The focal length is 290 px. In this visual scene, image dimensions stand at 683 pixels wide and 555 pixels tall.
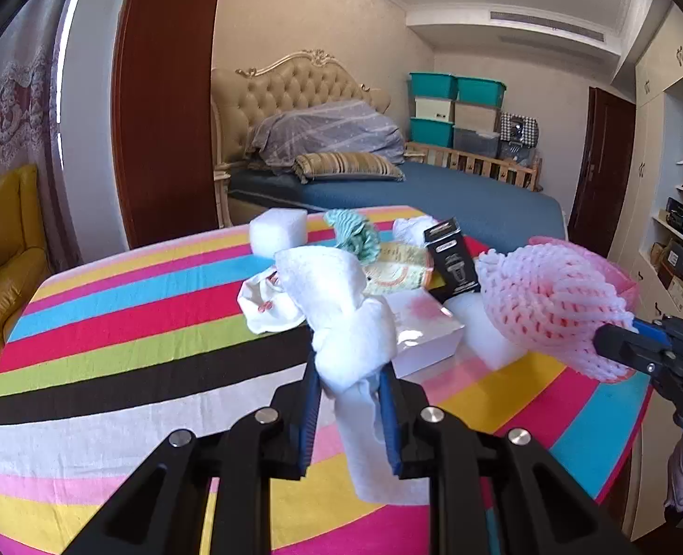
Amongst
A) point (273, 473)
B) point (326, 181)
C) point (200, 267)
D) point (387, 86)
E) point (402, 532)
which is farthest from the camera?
point (387, 86)

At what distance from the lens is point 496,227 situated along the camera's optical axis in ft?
3.106

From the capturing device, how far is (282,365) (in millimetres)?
226

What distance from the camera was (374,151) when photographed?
6.494 feet

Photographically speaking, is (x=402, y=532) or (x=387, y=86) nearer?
(x=402, y=532)

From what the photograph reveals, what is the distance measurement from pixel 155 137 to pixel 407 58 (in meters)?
3.635

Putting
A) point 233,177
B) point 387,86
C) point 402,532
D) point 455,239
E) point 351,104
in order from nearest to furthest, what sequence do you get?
point 402,532 → point 455,239 → point 233,177 → point 351,104 → point 387,86

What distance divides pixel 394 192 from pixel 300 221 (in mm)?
990

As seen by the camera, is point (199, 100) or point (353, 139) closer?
point (199, 100)

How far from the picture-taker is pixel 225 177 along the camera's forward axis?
1545mm

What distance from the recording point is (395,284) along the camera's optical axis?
0.283 meters

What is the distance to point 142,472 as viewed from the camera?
0.046 meters

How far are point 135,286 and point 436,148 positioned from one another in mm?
3535

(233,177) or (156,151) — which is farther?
(233,177)

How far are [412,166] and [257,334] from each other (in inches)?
84.03

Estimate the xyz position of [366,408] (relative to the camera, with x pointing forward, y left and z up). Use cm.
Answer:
(9.7, -0.9, -4.7)

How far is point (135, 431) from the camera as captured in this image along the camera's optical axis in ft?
0.491

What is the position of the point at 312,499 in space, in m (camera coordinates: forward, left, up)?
(0.130, 0.018, -0.128)

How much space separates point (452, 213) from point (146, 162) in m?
1.035

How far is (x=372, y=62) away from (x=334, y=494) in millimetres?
3434

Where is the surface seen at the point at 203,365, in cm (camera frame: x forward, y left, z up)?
(21.7, 11.8, -7.3)

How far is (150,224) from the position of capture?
614mm

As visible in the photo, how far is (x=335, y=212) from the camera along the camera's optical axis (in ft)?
0.917
